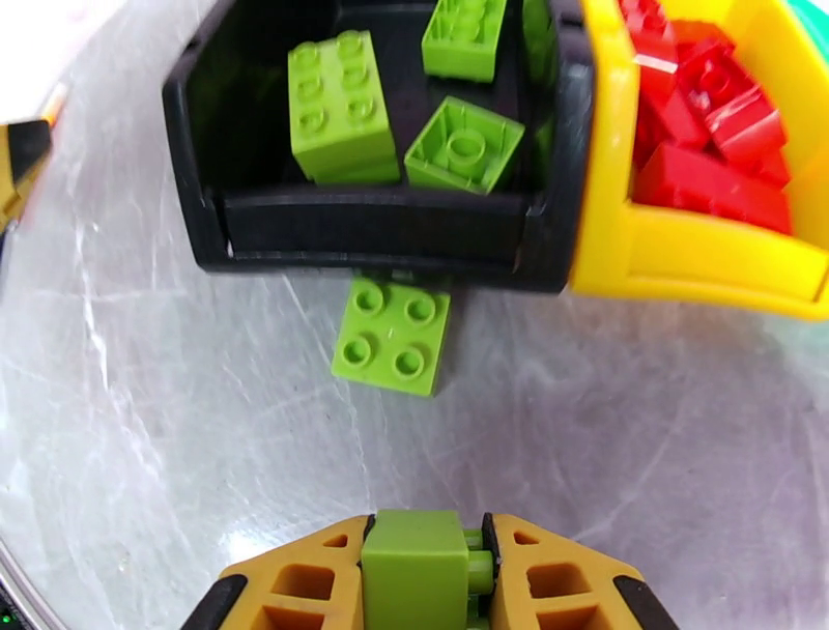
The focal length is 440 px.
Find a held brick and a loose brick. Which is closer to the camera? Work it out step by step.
Held brick: pixel (415, 564), depth: about 6.8 cm
Loose brick: pixel (394, 336), depth: about 13.2 cm
Depths: 6.8 < 13.2
Answer: held brick
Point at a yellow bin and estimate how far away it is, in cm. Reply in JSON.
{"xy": [685, 254], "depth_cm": 11.0}
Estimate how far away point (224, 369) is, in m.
0.154
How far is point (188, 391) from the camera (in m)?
0.153
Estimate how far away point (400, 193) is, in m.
0.115
